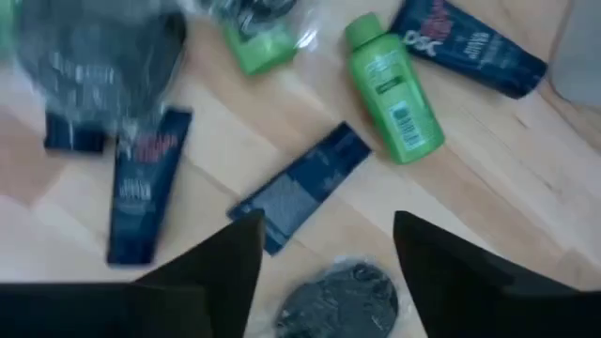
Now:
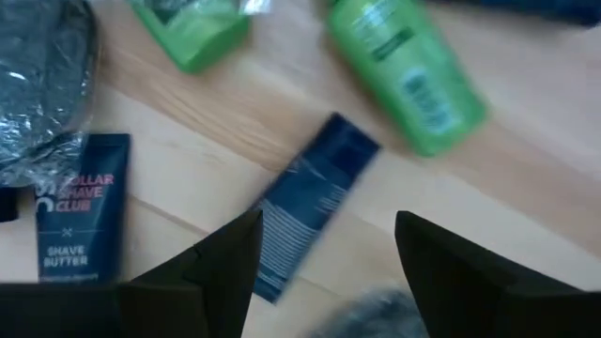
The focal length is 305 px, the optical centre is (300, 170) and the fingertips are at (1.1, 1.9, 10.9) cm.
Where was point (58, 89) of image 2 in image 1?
[156, 73]
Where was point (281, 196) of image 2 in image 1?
[298, 174]
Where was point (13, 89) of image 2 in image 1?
[129, 69]
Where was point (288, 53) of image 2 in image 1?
[317, 75]
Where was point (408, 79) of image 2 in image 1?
[398, 108]
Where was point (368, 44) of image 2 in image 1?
[374, 81]
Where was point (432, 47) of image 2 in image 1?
[416, 92]
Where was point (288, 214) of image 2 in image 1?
[301, 187]
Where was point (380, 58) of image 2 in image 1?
[381, 92]
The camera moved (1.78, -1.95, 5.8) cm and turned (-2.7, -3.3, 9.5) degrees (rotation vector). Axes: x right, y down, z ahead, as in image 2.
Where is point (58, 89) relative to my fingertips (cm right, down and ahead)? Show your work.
Match in image 1: (156, 73)
Lens distortion: small
Without the rotation = (156, 73) rotated by (2.7, 3.3, -9.5) degrees = (160, 83)
Disparity in x = 160 - 58 = 102 px
Pixels from centre = 160 - 300 = -140 px
Depth = (focal length * move right - pixels from centre * move ahead) / disparity = (305 * 1.78 - (-140) * 5.8) / 102 = (542.9 - (-812)) / 102 = 1354.9 / 102 = 13.3 cm
Right of the camera ~ -10.7 cm
Down from the camera ~ -3.6 cm
Offset = (right, down, depth) - fingertips = (-10.7, -3.6, 13.3) - (1.1, 1.9, 10.9) = (-11.8, -5.5, 2.4) cm
Between the fingers? no
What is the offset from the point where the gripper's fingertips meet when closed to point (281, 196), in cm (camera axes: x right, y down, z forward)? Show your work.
Match in image 1: (298, 174)
Lens distortion: small
Without the rotation = (298, 174) rotated by (2.7, 3.3, -9.5) degrees = (315, 159)
Disparity in y = 159 - 196 = -37 px
Pixels from centre = 159 - 170 = -11 px
Depth = (focal length * move down - pixels from centre * move ahead) / disparity = (305 * (-1.95) - (-11) * 5.8) / (-37) = (-594.75 - (-63.8)) / (-37) = -530.95 / (-37) = 14.4 cm
Right of the camera = (x - centre x) * depth / focal length = (281 - 300) * 14.4 / 305 = -0.9 cm
Down from the camera = (y - centre y) * depth / focal length = (196 - 170) * 14.4 / 305 = 1.2 cm
Offset = (right, down, depth) - fingertips = (-0.9, 1.2, 14.4) - (1.1, 1.9, 10.9) = (-2.0, -0.7, 3.5) cm
Between the fingers? no
